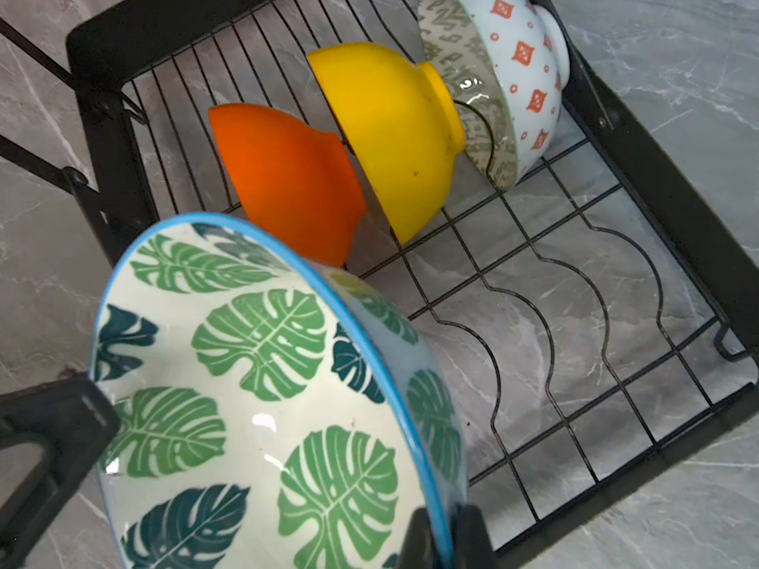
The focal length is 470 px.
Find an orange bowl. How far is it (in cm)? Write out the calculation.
Pixel: (287, 164)
Endpoints: (218, 150), (363, 215)
Size in the image = sqrt((363 - 218)^2 + (215 - 150)^2) = 159 px
Actual size ≈ 7.6 cm
Distance = focal length * actual size / size in the image = 470 * 7.6 / 159 = 22.5 cm
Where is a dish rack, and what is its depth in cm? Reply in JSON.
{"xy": [615, 336], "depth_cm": 28.5}
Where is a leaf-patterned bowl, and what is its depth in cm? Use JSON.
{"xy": [287, 442], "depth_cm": 16.1}
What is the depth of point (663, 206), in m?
0.27
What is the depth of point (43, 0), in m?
0.45
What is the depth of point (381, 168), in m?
0.23
